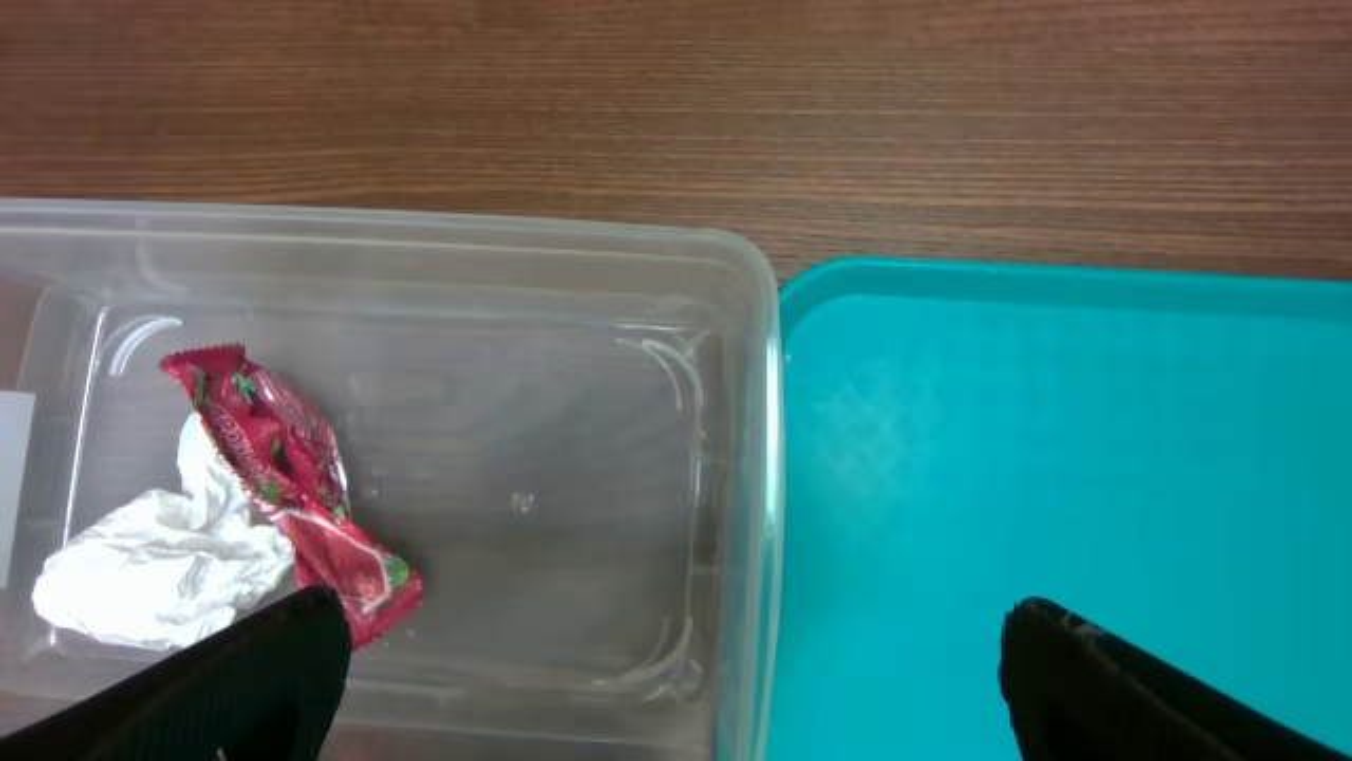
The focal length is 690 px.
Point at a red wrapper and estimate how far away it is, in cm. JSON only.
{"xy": [265, 421], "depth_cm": 27.0}
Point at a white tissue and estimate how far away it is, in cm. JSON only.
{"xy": [148, 582], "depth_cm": 24.9}
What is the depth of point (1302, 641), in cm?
28.6
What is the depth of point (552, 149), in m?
0.329
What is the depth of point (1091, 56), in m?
0.323
